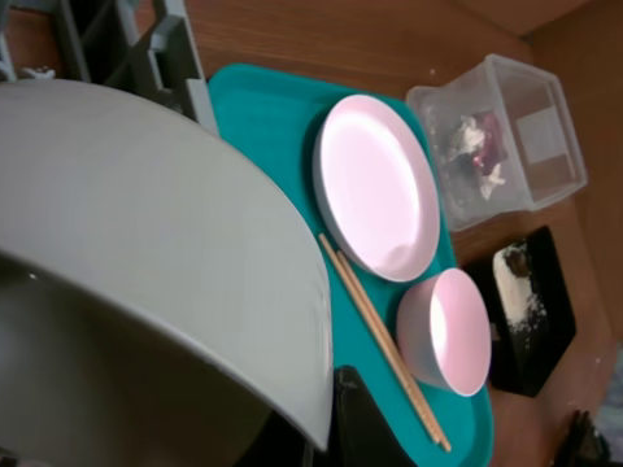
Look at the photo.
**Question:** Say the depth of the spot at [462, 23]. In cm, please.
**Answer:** Depth: 71.9 centimeters.

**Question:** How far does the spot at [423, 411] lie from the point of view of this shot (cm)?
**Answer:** Roughly 40.1 centimeters from the viewpoint.

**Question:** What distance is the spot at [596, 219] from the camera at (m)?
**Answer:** Estimated at 0.991 meters.

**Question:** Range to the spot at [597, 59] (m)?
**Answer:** The camera is 0.924 meters from the spot at [597, 59].

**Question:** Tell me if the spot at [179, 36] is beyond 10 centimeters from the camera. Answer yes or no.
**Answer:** Yes.

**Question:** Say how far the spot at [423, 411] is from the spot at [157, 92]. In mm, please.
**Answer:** I'd say 361 millimeters.

